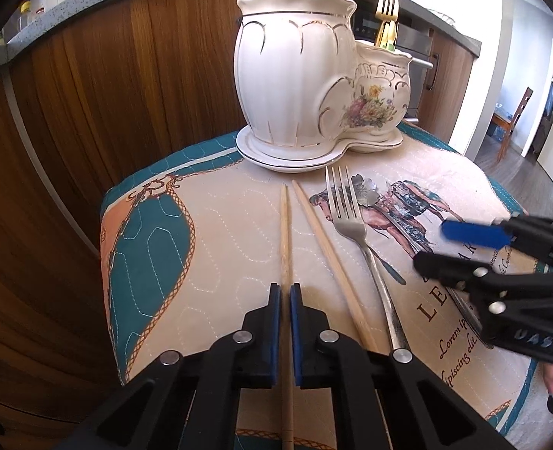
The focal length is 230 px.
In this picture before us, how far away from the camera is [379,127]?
0.193 meters

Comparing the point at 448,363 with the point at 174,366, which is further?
the point at 448,363

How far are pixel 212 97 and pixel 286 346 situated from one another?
0.427m

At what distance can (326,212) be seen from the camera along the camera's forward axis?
17.2 centimetres

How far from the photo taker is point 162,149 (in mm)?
404

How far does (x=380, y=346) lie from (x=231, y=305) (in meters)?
0.086

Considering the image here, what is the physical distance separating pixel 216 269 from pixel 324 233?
7.5cm

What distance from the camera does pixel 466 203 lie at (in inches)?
7.16

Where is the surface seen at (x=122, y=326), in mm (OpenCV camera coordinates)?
(-93, 59, 108)

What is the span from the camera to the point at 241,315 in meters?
0.119

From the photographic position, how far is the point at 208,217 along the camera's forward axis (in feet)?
0.542

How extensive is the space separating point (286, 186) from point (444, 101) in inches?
38.31

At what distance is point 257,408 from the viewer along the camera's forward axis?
85 millimetres

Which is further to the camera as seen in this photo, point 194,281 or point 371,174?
point 371,174

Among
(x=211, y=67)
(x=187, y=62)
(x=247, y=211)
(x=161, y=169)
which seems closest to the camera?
(x=247, y=211)

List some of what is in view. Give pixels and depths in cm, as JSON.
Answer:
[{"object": "printed mat", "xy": [210, 233], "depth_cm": 15.6}, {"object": "white flowered ceramic holder", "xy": [301, 81], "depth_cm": 12.7}, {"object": "steel fork", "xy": [347, 218], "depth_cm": 16.6}]

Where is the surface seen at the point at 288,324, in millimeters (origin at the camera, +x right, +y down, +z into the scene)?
(6, 52, 114)

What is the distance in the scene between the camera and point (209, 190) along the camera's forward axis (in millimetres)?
184
